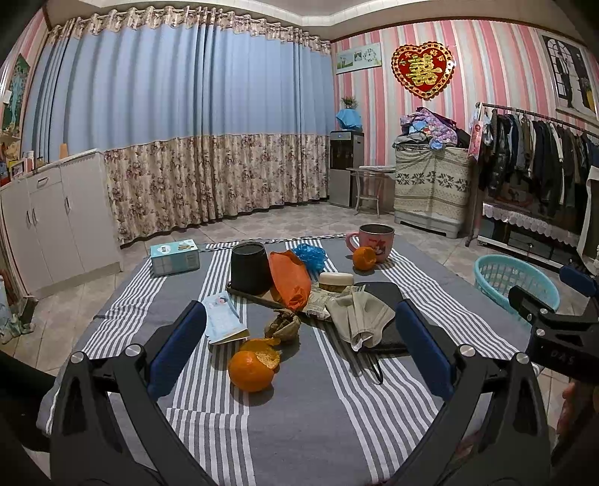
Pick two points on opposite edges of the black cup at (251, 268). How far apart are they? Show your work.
True span ≈ 6.5 cm
Edge pixels: (230, 268), (269, 268)
Span in the image = 269 - 230 = 39 px
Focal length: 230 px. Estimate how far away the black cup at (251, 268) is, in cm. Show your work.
Depth = focal length · true span / span in the image = 230 · 6.5 / 39 = 38.3 cm
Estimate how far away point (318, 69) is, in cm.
267.1
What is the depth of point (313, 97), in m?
2.751
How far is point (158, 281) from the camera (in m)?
0.404
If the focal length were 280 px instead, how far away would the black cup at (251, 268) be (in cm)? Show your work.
Depth = focal length · true span / span in the image = 280 · 6.5 / 39 = 46.7 cm
